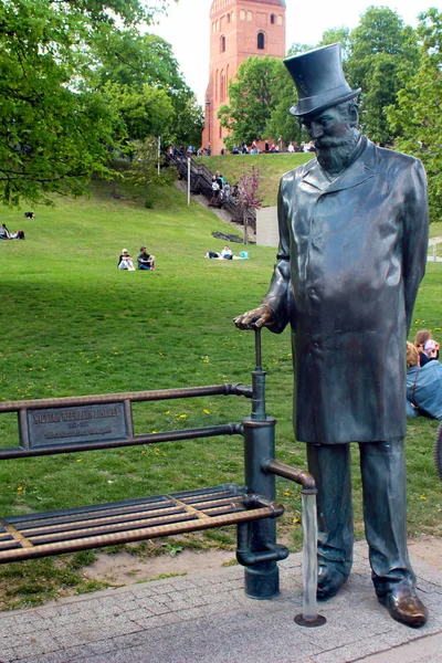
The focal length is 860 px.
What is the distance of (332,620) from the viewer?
13.3 ft

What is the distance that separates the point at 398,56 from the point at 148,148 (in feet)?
91.7

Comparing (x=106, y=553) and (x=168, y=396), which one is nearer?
(x=168, y=396)

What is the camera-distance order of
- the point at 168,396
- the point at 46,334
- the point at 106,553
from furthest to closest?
1. the point at 46,334
2. the point at 106,553
3. the point at 168,396

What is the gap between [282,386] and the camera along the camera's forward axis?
10688 mm

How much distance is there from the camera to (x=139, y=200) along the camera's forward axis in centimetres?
5216

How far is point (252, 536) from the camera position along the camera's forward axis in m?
4.36

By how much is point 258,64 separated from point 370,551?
79.9m

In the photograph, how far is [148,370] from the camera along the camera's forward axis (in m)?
11.5

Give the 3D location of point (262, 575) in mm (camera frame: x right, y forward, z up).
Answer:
(207, 4320, -1219)

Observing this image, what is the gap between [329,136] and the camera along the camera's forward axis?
13.7 ft

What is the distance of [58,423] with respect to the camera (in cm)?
416

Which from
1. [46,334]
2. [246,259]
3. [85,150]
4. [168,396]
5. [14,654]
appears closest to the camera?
[14,654]

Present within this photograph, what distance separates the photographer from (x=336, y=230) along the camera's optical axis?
4137 millimetres

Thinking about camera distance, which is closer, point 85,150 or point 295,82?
point 295,82

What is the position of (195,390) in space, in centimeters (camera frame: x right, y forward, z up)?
(-13, 441, -30)

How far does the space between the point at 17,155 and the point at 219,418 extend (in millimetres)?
10762

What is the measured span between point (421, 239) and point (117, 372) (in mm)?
7626

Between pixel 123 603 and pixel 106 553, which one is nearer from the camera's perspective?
pixel 123 603

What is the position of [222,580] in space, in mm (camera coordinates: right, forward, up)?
(9, 4617, -1332)

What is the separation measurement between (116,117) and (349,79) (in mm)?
56019

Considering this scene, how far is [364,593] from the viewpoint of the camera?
438cm

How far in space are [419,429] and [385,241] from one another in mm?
5030
